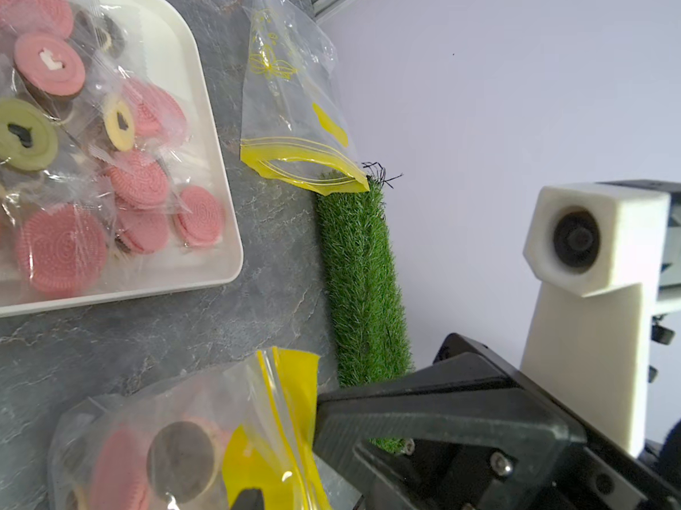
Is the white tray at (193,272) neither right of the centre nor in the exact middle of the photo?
Yes.
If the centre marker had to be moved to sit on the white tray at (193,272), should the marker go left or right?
Left.
